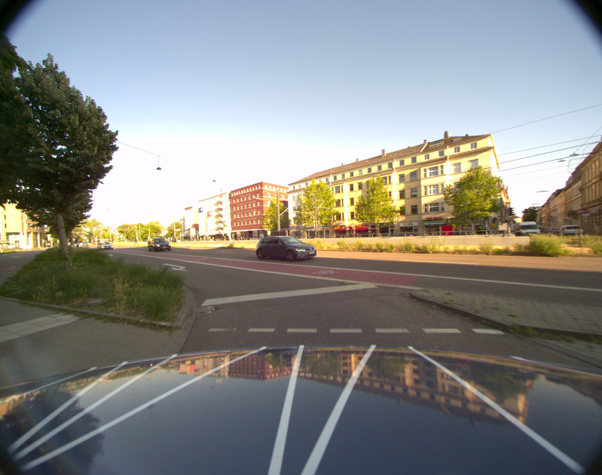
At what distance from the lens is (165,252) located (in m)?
25.1

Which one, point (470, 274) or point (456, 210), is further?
point (456, 210)

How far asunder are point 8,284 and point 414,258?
1645 cm

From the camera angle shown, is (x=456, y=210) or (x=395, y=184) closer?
(x=456, y=210)

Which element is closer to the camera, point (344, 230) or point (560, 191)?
point (344, 230)

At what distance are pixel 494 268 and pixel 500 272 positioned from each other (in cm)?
60

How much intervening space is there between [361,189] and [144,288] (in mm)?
48933

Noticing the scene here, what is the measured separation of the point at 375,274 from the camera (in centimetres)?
795

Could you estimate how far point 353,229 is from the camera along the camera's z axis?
51.4 m

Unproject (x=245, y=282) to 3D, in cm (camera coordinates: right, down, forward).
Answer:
(-209, 159, 781)

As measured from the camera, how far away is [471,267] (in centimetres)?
838

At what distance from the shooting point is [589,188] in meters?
37.5

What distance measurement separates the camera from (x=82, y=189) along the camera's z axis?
720cm

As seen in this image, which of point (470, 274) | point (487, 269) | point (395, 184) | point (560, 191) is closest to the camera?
point (470, 274)

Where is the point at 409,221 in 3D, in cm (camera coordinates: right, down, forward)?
(2196, -379, 4345)

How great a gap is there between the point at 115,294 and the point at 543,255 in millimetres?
15908

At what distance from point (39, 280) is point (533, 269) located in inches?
664

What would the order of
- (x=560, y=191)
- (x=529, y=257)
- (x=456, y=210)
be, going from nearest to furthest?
(x=529, y=257) < (x=456, y=210) < (x=560, y=191)

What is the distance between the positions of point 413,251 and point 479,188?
29369 millimetres

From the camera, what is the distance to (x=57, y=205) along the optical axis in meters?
7.04

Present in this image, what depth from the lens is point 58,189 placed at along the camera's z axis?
7.40 m

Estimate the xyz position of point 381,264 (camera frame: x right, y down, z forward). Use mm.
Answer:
(3799, 1188, 10103)

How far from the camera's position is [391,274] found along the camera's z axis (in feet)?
26.3
